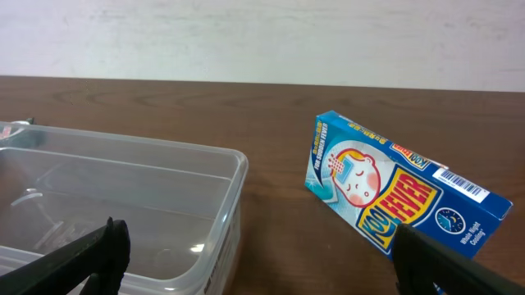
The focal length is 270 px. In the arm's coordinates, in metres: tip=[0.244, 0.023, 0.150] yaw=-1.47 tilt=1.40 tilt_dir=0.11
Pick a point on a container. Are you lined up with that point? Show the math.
Container: at (83, 176)
Spot straight below the gripper: below the picture
Error right in the picture ≈ -0.218 m
Error up in the picture ≈ 0.179 m
Picture right, in the arm's axes = (cos(yaw), sin(yaw)) = (cos(-1.47), sin(-1.47)) = (0.101, -0.995)
Picture up, in the arm's axes = (-sin(yaw), cos(yaw)) = (0.995, 0.101)
Move = error right * picture right + error up * picture up = -0.218 * (0.101, -0.995) + 0.179 * (0.995, 0.101) = (0.156, 0.235) m
Target = tip + move = (0.244, 0.023) + (0.156, 0.235) = (0.400, 0.258) m
Length of the move = sqrt(0.156^2 + 0.235^2) = 0.282 m
Lined up (within 0.02 m)? 0.282 >= 0.02, so no
